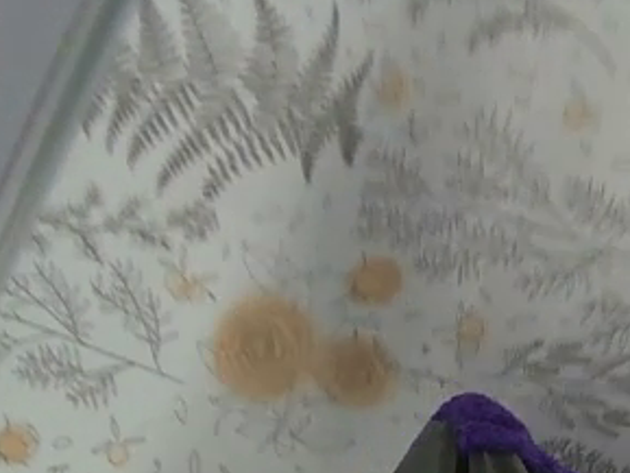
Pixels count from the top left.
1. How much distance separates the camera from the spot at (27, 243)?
438 millimetres
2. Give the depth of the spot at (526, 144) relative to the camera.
383 millimetres
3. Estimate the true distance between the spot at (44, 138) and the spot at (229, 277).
113 millimetres
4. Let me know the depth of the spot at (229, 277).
409 millimetres
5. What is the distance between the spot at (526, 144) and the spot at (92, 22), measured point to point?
206 millimetres
